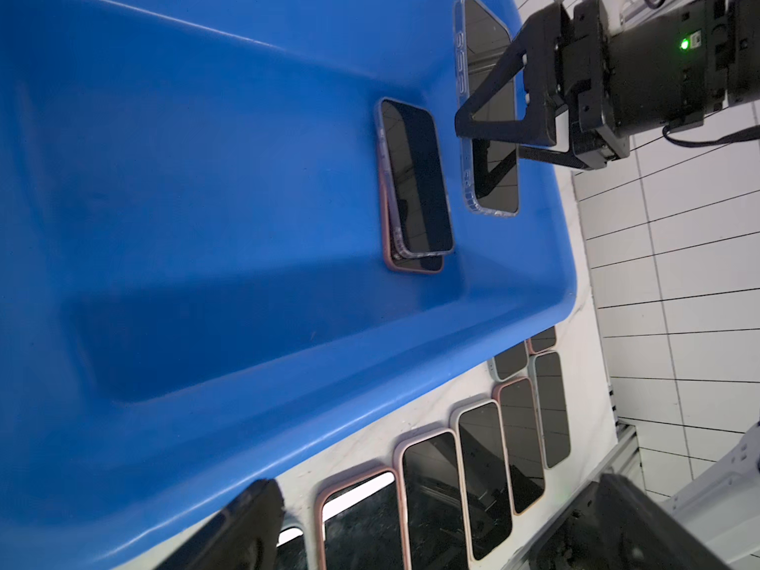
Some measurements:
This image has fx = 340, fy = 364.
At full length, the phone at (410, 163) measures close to 15.2cm.
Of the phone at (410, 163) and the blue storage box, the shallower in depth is the blue storage box.
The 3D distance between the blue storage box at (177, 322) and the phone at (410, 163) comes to 23.8cm.
